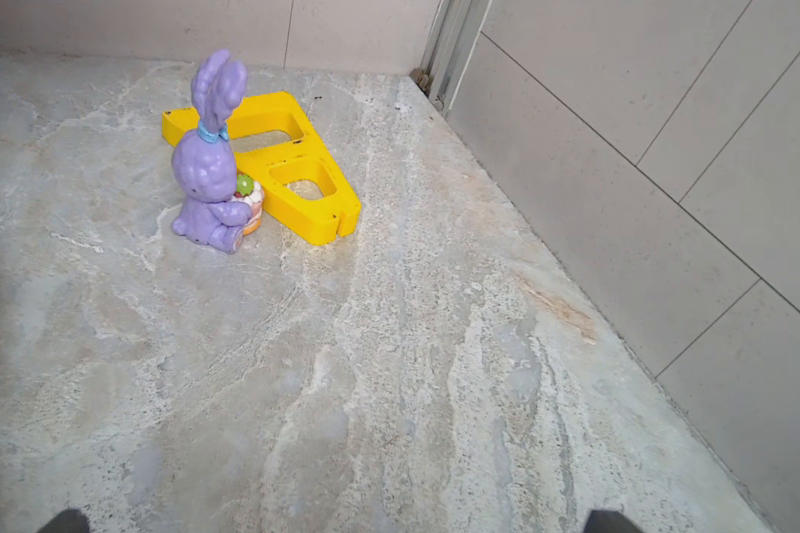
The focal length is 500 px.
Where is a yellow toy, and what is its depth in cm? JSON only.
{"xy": [298, 159], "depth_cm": 31.9}
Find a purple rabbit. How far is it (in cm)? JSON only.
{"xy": [213, 219], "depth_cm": 25.8}
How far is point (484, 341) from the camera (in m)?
0.269
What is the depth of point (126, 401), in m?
0.200
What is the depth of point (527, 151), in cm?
42.3
